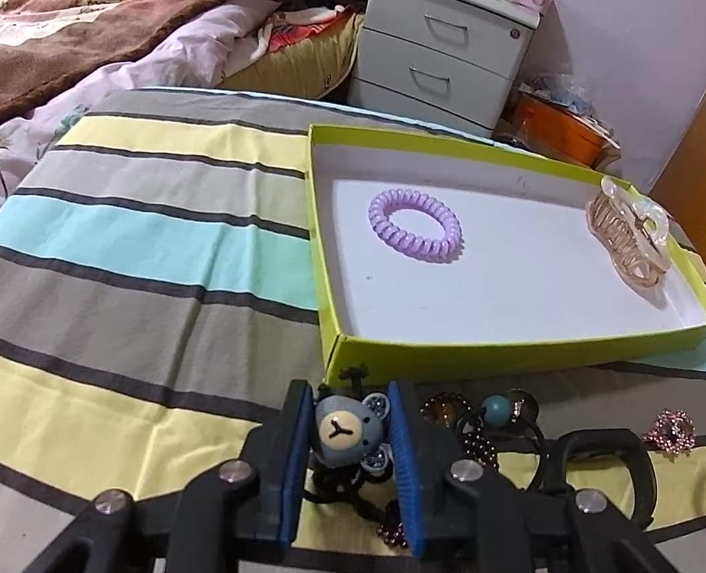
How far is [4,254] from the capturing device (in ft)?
0.533

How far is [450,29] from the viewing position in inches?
31.02

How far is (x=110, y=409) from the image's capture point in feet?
0.435

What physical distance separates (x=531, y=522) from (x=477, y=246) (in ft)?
0.605

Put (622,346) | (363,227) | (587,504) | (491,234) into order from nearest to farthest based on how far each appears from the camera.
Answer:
(587,504) → (622,346) → (363,227) → (491,234)

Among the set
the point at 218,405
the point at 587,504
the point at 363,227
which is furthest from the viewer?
the point at 363,227

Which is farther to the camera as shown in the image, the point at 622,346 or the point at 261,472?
the point at 622,346

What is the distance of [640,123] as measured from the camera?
1.068 m

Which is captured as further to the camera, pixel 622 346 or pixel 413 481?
pixel 622 346

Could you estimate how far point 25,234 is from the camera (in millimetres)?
174

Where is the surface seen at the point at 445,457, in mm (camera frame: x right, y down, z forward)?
(20, 37, 84)

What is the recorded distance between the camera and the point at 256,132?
10.74 inches

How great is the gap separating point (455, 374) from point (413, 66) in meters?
0.917

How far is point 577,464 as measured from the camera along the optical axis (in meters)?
0.156

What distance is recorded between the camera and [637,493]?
143mm

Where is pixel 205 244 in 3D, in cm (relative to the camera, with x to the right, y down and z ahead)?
(-7.3, -2.1, 19.6)

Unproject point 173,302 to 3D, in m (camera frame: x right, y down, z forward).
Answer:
(-0.079, 0.007, 0.170)

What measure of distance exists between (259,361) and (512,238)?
174 mm

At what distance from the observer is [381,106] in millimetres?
988

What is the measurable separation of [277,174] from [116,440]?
176 millimetres

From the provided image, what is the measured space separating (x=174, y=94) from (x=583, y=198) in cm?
34.9

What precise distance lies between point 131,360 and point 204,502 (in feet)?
0.333
